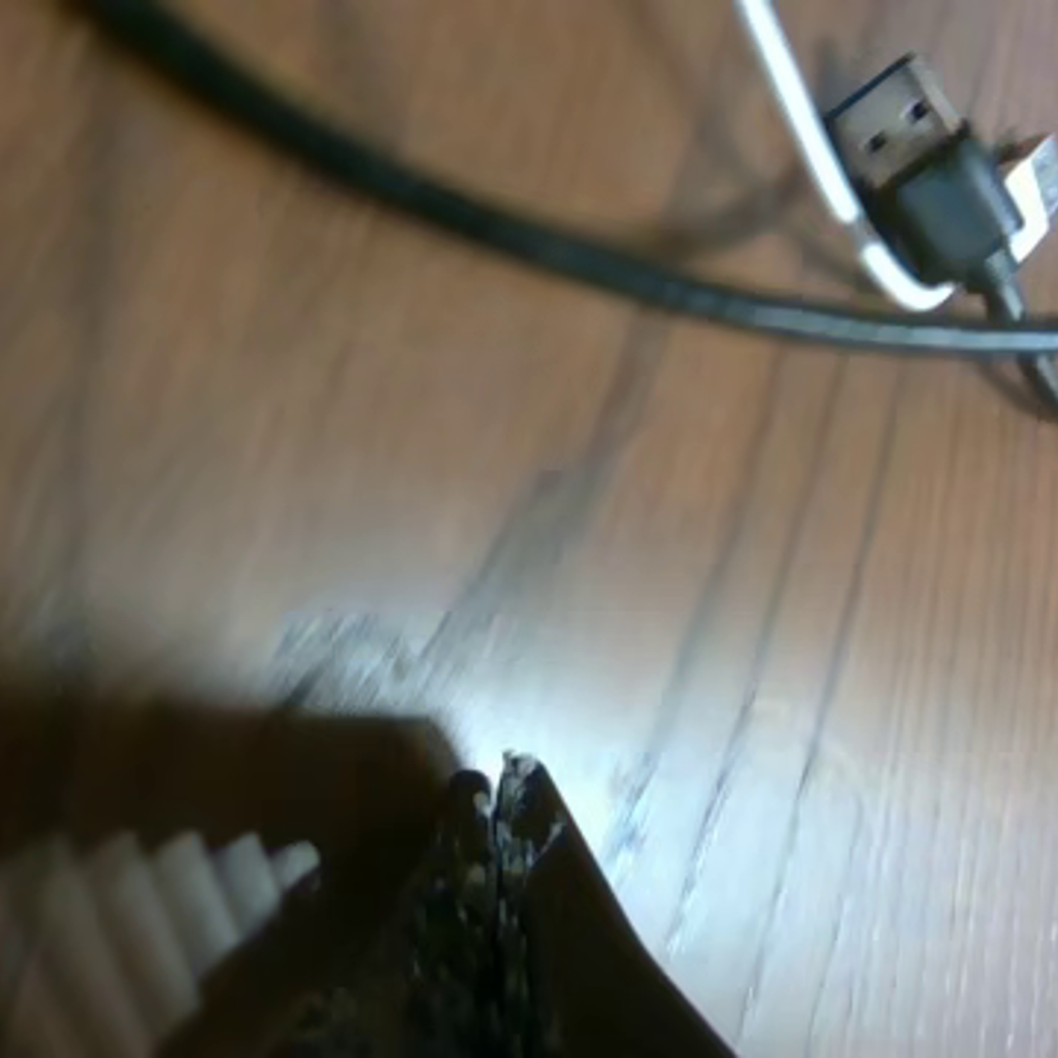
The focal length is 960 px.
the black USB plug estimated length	3.6 cm
